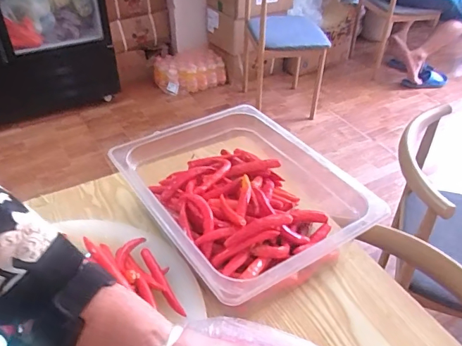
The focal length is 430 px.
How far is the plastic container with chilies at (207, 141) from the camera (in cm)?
64.9
